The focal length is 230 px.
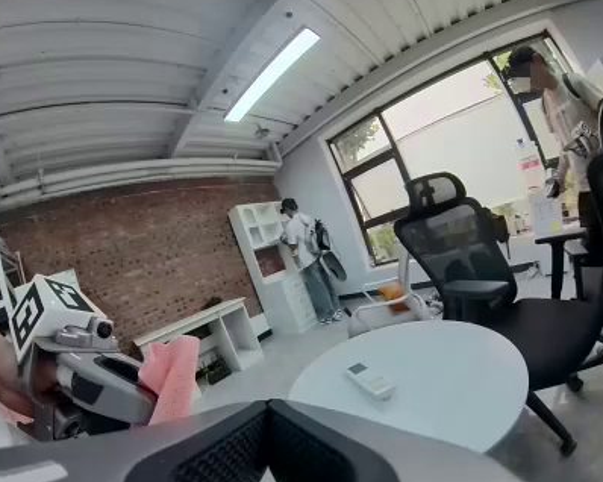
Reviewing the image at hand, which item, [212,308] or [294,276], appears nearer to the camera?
[212,308]

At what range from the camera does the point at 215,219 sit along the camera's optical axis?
3.14 m

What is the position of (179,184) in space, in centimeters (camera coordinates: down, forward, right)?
(-84.2, 291.7, -165.1)

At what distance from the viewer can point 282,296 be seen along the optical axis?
2.90 m

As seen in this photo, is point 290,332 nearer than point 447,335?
No

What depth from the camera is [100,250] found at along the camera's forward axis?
195.1cm

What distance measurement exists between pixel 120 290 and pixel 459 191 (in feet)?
9.75

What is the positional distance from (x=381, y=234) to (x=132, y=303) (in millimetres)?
3596

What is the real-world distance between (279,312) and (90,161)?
308.9 centimetres

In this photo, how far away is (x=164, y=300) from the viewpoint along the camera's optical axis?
2276 mm

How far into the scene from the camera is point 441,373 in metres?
0.36

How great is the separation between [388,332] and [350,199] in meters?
3.36

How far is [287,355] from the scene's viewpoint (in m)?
2.26

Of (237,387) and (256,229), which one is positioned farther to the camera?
(256,229)

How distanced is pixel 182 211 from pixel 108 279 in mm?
1291

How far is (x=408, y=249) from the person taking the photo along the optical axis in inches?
40.31

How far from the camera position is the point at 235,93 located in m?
2.40

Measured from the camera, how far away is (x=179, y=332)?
1.82 m

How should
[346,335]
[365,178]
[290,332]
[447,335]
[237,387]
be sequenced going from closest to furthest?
[447,335] → [237,387] → [346,335] → [290,332] → [365,178]

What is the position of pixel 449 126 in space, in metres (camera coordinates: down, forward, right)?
(-1.583, 2.801, 1.978)

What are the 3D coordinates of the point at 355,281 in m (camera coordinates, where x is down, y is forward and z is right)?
(0.634, 3.669, 0.883)

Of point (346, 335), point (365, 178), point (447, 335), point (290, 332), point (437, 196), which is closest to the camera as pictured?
point (447, 335)

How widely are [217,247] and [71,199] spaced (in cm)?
192.3
